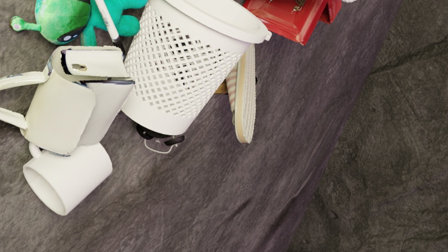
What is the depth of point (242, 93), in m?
1.05
